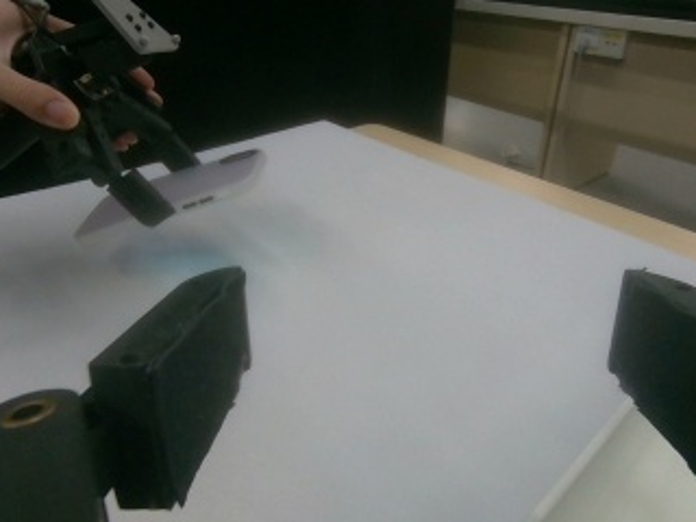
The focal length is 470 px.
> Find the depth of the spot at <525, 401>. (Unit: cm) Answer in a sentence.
The spot at <525, 401> has a depth from the camera of 26.4 cm.
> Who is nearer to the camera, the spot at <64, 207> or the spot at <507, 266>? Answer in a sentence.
Weighing the spot at <64, 207> against the spot at <507, 266> for camera distance, the nearer is the spot at <507, 266>.
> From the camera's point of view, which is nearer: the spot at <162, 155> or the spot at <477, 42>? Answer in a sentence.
Comparing how far the spot at <162, 155> and the spot at <477, 42> are from the camera, the nearer is the spot at <162, 155>.
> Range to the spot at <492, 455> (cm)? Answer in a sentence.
Seen from the camera, the spot at <492, 455> lies at a depth of 23.7 cm.
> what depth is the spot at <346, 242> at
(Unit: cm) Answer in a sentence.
From the lens, the spot at <346, 242> is about 42.1 cm away.
